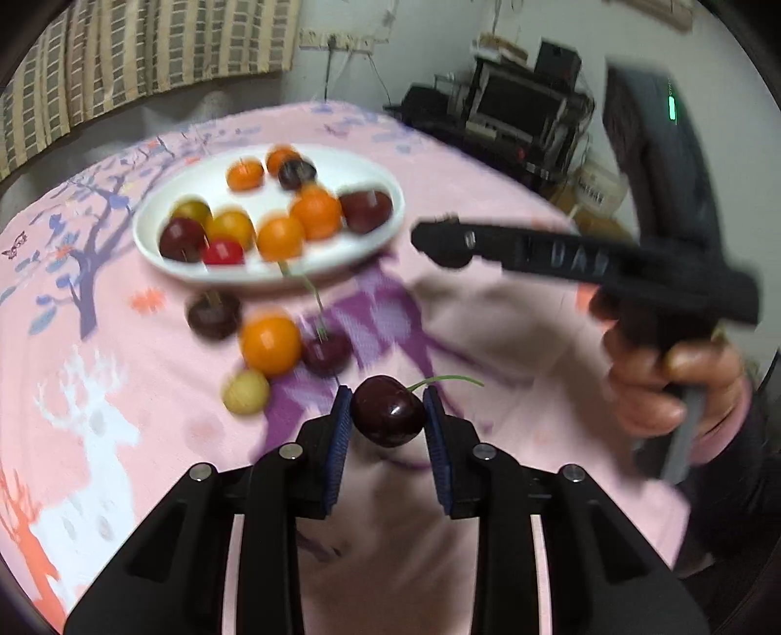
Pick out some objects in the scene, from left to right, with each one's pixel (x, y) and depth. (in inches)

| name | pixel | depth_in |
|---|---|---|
| yellow-green fruit | [196, 209] | 7.8 |
| orange fruit | [234, 224] | 7.6 |
| yellow-green fruit | [246, 393] | 5.3 |
| orange fruit | [246, 174] | 10.4 |
| orange fruit | [271, 346] | 5.8 |
| orange fruit | [277, 155] | 11.2 |
| orange fruit | [279, 238] | 7.5 |
| orange fruit | [319, 213] | 8.5 |
| white plate | [339, 171] | 12.6 |
| black monitor | [506, 103] | 42.8 |

